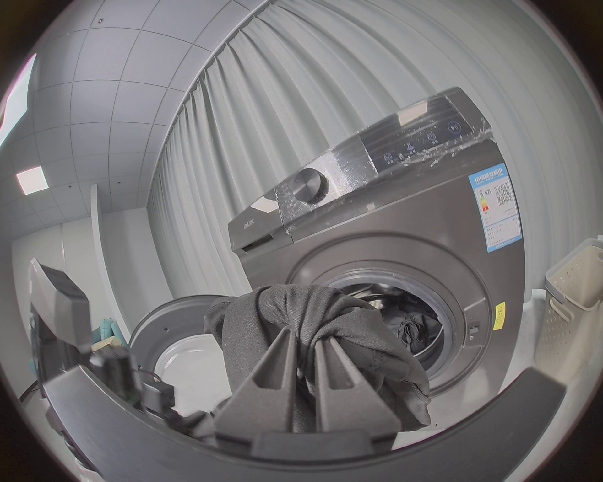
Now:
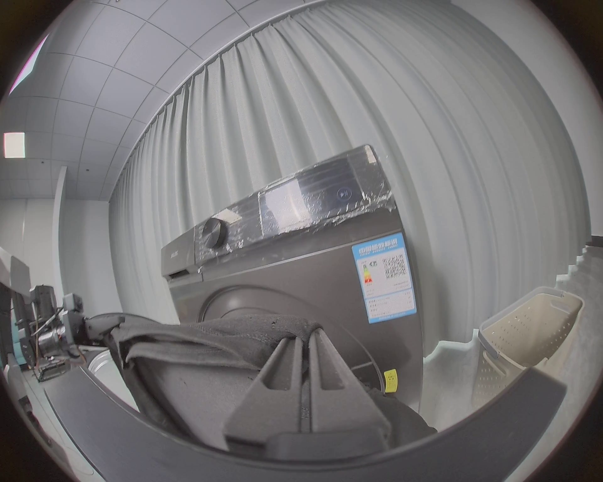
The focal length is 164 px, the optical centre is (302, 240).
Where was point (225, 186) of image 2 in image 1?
[269, 163]
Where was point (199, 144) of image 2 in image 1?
[232, 128]
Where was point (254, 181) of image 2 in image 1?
[299, 154]
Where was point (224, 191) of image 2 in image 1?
[268, 170]
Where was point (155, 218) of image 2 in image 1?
[199, 209]
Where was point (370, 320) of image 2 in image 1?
[488, 249]
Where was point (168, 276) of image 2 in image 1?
[240, 250]
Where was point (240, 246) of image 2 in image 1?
[348, 190]
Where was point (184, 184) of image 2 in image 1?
[224, 170]
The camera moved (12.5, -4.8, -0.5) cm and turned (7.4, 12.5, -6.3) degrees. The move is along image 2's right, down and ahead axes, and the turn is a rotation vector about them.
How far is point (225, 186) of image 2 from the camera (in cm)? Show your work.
Match in image 1: (269, 163)
Lens distortion: too large to triangulate
Depth ≈ 96.5 cm
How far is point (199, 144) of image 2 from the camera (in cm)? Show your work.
Match in image 1: (232, 128)
Lens distortion: too large to triangulate
Depth ≈ 101.5 cm
